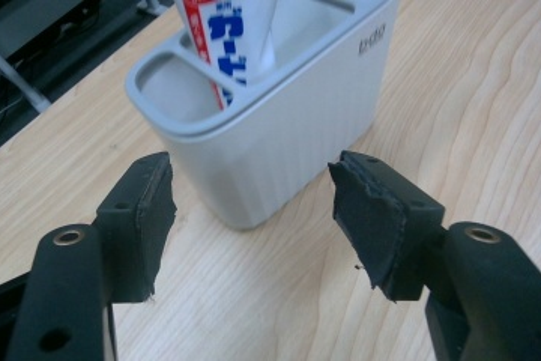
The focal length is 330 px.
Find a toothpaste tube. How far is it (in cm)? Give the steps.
Position in the image: (227, 24)
Edge pixels: (193, 42), (271, 42)
Size in the image = 271 - 193 = 78 px
True size ≈ 4.1 cm
Depth = focal length × true size / size in the image = 330 × 4.1 / 78 = 17.3 cm
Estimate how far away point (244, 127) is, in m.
0.152
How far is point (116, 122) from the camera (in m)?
0.336
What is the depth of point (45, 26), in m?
1.428
